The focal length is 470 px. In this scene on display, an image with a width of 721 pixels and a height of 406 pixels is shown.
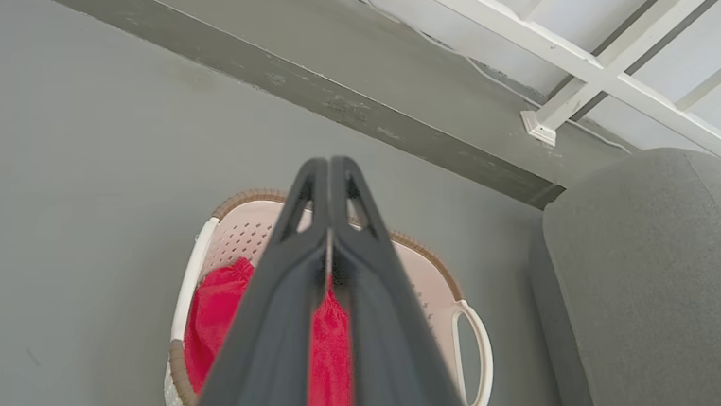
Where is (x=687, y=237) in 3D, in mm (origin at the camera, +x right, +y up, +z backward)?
(362, -37, -546)

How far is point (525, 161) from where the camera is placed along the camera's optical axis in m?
0.889

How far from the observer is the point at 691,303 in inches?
20.30

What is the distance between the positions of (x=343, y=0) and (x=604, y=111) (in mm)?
689

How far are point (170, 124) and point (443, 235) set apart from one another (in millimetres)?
454

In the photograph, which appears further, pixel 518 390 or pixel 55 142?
pixel 518 390

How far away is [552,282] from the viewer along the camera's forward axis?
68.8 cm

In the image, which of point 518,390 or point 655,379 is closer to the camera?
point 655,379

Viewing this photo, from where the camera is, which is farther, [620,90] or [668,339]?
[620,90]

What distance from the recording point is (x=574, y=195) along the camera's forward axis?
2.293 ft

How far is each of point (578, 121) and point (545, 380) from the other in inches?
26.41

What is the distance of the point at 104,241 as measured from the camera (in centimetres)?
48.2

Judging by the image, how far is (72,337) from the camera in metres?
0.421

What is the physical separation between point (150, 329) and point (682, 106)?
102.7cm

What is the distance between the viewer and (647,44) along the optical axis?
825 millimetres

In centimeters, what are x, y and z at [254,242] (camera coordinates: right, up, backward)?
(-11.9, -4.4, -51.3)

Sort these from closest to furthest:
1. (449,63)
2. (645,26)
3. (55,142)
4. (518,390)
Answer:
(55,142) < (518,390) < (645,26) < (449,63)

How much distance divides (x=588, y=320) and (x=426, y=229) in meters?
0.250

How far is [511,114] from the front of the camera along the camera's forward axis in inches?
38.48

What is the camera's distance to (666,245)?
0.559 m

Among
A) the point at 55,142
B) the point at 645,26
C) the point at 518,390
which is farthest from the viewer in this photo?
the point at 645,26

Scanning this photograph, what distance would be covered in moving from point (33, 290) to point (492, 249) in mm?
660

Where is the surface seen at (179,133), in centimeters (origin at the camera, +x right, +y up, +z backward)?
(-25.1, 9.5, -61.0)
